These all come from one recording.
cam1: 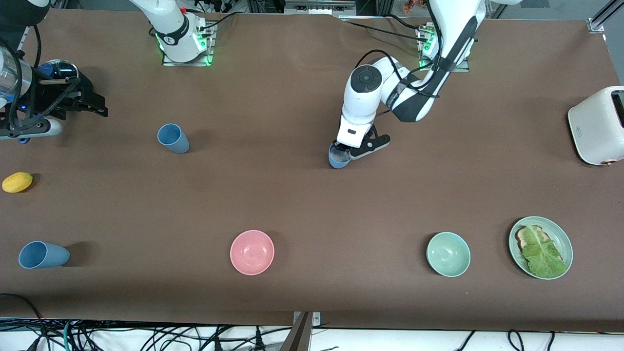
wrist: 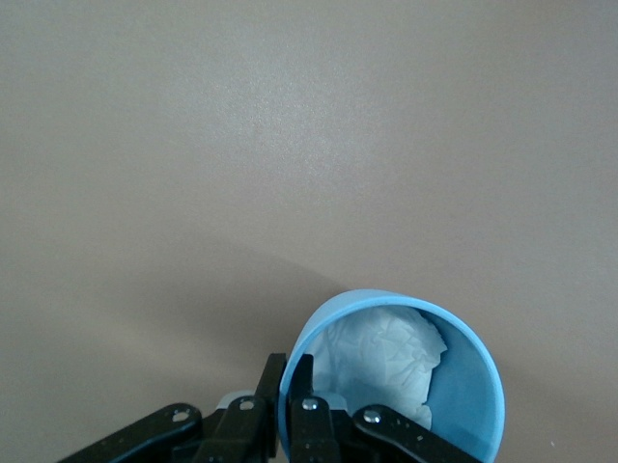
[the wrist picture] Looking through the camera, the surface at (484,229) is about 238 millimetres away.
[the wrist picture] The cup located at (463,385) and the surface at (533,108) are 178 millimetres apart.
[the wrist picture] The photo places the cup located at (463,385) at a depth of 161 millimetres.
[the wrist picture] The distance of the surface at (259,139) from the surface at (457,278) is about 153 millimetres.
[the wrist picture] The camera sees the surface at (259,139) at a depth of 232 millimetres.
